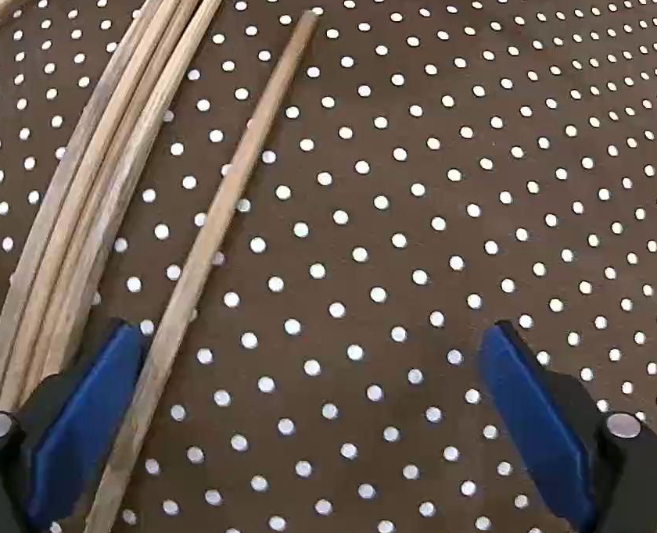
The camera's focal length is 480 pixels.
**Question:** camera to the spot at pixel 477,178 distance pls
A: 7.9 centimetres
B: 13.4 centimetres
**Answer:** B

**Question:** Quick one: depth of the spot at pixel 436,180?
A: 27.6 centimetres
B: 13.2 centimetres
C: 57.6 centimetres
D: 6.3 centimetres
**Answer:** B

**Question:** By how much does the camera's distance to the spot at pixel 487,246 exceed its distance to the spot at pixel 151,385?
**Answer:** 2.0 centimetres

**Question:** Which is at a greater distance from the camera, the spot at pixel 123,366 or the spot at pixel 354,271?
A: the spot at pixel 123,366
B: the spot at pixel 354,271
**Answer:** B

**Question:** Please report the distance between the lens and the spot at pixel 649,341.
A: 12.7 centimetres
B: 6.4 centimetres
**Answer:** A

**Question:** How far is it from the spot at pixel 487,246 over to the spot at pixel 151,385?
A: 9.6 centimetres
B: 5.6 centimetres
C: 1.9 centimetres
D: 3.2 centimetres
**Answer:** A

